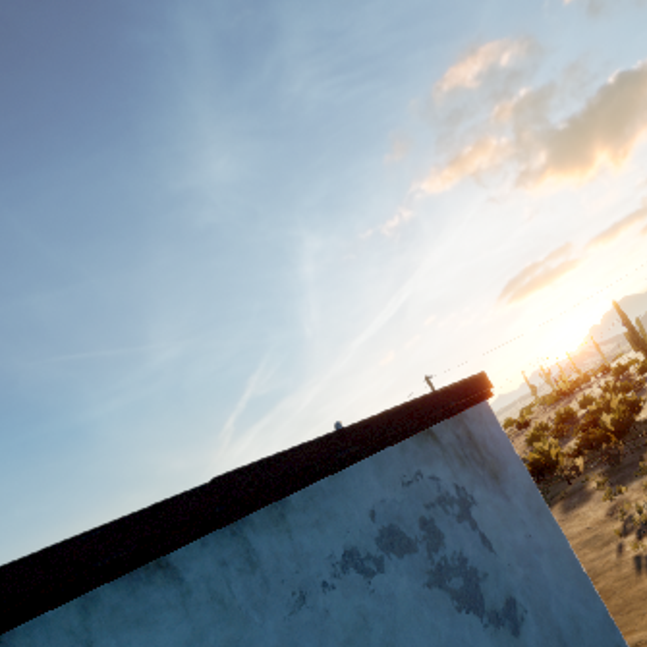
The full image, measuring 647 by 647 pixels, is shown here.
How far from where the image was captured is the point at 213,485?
3.59 metres

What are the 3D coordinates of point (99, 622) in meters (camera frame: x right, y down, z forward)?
(-1.03, 1.43, 2.97)

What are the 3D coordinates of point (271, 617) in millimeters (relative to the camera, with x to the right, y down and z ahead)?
(-278, 1680, 3425)

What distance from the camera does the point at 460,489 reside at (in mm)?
4883

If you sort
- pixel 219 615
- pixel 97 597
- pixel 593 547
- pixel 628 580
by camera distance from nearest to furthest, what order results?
pixel 97 597
pixel 219 615
pixel 628 580
pixel 593 547

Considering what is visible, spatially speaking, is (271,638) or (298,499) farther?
(298,499)

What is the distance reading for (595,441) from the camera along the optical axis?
3201cm

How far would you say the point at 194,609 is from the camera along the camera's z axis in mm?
3227

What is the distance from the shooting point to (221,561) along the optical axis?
345 centimetres

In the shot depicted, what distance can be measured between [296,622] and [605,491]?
20.8m

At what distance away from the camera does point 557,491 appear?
92.0ft

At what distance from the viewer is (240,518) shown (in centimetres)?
363

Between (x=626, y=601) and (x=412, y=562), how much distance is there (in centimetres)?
1043

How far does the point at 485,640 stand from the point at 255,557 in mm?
1913

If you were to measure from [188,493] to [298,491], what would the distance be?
2.59 ft

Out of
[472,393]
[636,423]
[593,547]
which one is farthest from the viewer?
[636,423]

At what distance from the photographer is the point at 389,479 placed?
4.49 m

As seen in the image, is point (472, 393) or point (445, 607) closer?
point (445, 607)

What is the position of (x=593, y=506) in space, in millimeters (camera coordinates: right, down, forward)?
(10087, 6934, 21308)

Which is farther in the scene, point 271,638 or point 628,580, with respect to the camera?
point 628,580

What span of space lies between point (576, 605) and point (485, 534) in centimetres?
116

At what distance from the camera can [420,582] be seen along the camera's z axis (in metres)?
4.14

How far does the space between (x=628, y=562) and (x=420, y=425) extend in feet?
40.1
